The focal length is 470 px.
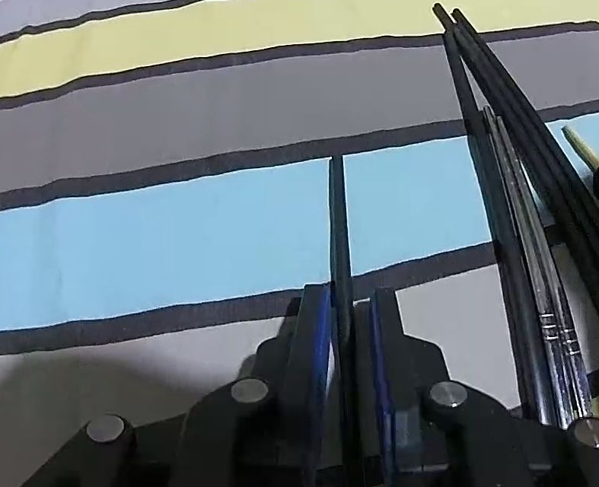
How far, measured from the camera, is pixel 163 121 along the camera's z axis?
0.163 meters

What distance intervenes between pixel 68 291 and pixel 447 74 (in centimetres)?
16.3

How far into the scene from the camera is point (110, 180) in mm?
150

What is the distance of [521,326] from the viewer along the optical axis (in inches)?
4.91

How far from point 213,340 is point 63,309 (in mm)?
48

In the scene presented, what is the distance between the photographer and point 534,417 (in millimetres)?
112

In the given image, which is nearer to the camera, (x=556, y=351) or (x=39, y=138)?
(x=556, y=351)

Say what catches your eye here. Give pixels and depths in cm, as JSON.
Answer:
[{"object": "black chopstick", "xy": [339, 243], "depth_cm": 14.0}]

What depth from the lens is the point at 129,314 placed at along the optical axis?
12.9cm

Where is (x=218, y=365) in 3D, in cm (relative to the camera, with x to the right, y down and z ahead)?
(-2.2, 3.3, 12.3)

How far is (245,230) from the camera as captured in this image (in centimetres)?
14.2

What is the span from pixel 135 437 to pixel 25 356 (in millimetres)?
70

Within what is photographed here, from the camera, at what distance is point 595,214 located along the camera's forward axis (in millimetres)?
141

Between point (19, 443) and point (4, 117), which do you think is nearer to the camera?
point (19, 443)

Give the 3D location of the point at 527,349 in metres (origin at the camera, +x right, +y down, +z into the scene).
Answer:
(0.064, 0.032, 0.121)

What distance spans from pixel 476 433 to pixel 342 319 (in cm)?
6.1

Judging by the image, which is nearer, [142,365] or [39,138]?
[142,365]

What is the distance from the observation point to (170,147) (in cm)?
15.7
